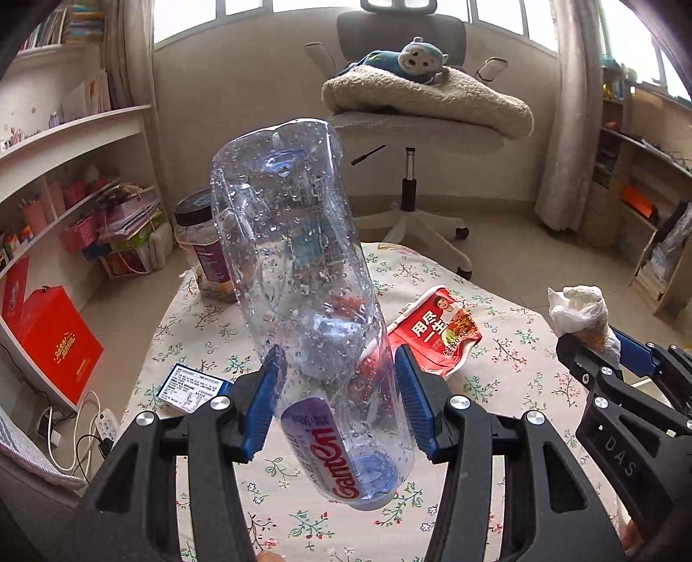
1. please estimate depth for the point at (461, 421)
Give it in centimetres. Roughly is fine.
7 cm
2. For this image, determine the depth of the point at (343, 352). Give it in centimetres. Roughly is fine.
10 cm
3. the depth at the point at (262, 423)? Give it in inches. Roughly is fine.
3 in
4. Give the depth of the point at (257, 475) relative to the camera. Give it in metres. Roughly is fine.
0.20 m
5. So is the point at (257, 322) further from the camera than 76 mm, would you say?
yes
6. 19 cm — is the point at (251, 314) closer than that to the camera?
yes
